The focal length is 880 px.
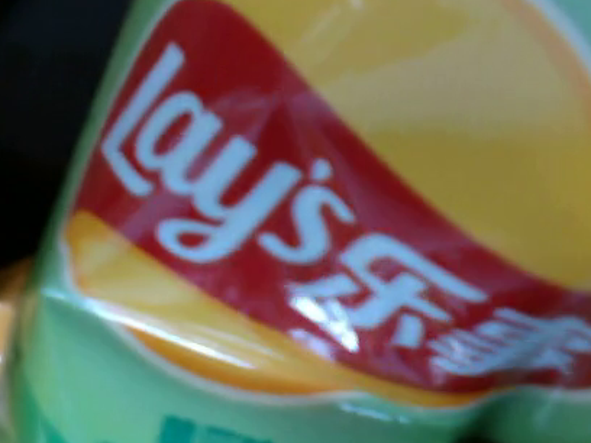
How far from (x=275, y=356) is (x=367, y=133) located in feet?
0.100

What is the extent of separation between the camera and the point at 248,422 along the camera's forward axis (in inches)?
4.45

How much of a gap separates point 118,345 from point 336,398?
3.0cm

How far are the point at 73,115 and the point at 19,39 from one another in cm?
2.1

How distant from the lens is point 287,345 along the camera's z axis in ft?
0.367

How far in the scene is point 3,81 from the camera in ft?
0.669

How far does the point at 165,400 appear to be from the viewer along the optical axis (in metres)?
0.115

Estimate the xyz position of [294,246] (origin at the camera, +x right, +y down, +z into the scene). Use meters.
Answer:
(0.000, 0.003, 0.110)

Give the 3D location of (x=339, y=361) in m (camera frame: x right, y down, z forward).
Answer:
(0.006, 0.018, 0.111)

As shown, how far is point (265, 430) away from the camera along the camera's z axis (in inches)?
4.44

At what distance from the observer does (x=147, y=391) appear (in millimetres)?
115

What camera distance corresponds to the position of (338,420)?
0.112 metres

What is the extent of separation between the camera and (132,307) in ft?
0.370

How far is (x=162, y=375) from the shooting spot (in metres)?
0.115

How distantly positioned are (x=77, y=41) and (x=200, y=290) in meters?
0.102

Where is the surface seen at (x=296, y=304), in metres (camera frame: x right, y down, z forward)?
(0.000, 0.011, 0.111)
